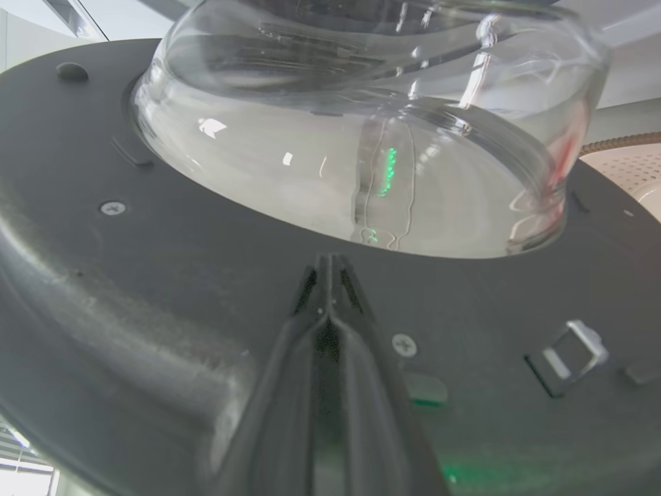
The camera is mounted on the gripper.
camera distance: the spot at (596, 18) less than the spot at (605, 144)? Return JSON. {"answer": true}
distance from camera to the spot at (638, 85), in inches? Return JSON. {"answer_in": 14.5}
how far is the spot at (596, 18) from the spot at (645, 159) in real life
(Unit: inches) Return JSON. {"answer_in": 7.5}
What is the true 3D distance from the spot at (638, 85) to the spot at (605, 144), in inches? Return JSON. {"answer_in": 2.6}
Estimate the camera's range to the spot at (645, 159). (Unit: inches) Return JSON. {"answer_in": 15.1}
